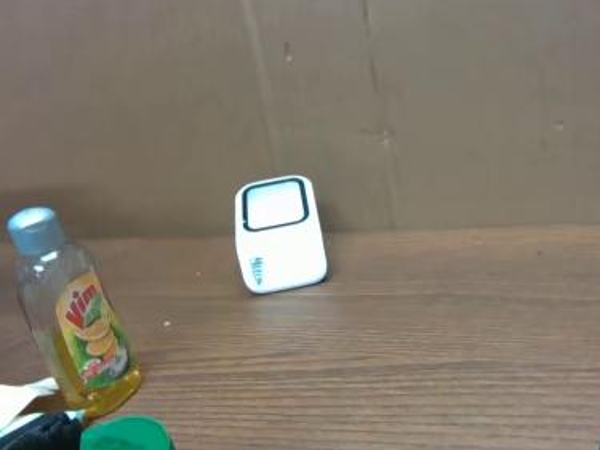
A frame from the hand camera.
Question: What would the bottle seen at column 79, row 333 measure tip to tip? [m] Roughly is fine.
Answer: 0.16 m

